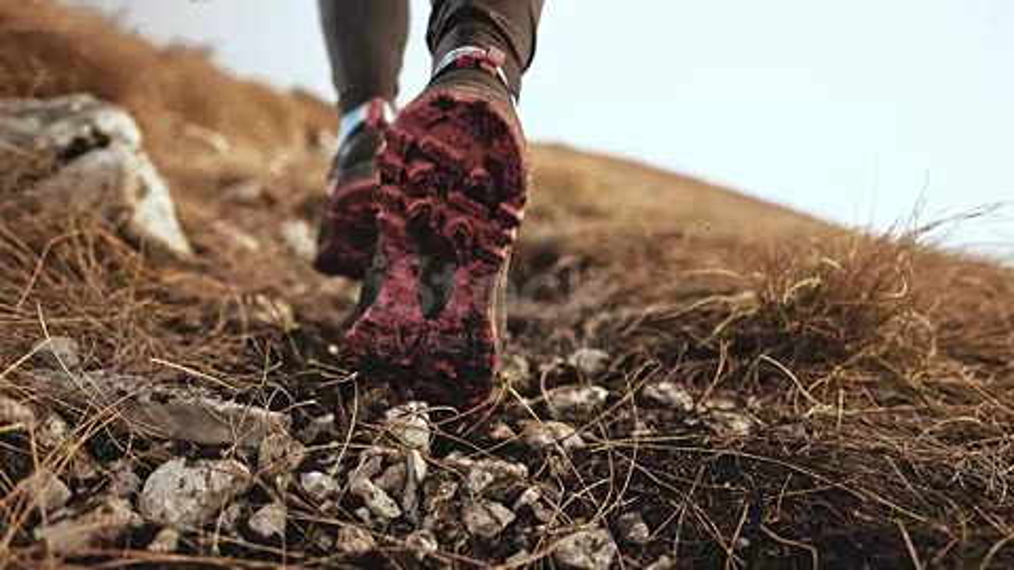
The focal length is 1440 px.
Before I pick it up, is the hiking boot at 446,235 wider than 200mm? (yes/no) No
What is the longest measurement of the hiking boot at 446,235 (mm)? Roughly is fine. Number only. 256
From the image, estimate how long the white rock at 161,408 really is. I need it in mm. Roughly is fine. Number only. 185
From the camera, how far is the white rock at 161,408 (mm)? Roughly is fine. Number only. 1006
